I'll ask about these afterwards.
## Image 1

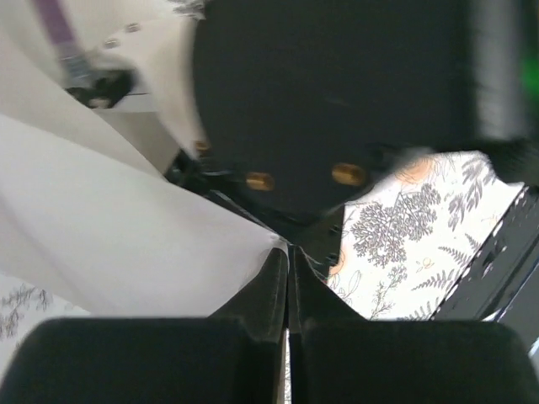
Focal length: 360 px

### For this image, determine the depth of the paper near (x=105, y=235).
15.9 centimetres.

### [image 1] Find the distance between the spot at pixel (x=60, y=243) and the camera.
15.9 centimetres.

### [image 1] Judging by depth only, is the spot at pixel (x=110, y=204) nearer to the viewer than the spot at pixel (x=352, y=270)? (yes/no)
Yes.

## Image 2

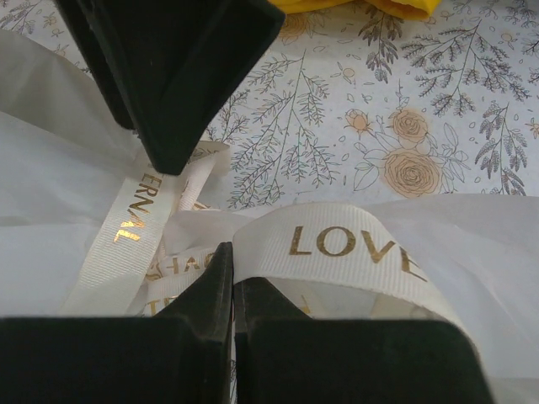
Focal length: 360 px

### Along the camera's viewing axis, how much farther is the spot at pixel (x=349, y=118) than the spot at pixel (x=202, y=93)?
13.9 centimetres.

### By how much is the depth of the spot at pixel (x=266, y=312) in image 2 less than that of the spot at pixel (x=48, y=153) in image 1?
6.8 centimetres.

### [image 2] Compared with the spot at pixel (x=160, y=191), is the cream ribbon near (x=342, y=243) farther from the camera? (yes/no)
No.

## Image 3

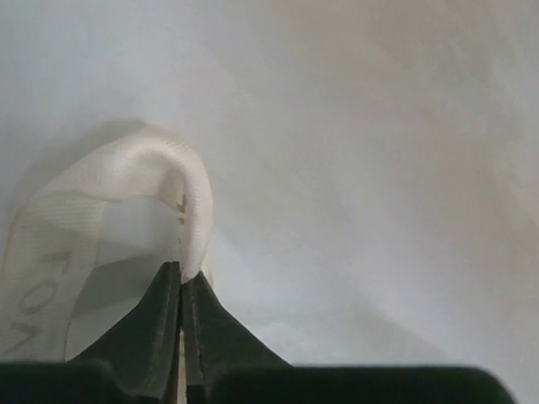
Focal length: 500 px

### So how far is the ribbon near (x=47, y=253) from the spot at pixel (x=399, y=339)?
15.5 centimetres.

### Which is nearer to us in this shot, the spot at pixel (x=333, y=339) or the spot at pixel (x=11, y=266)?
The spot at pixel (x=11, y=266).

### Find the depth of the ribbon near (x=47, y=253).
14.9 centimetres.

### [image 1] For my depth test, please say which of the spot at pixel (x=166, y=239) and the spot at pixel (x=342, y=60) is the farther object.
The spot at pixel (x=166, y=239).

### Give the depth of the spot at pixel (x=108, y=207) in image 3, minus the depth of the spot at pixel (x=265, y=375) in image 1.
10.2 centimetres.

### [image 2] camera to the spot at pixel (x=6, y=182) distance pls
15.1 centimetres.

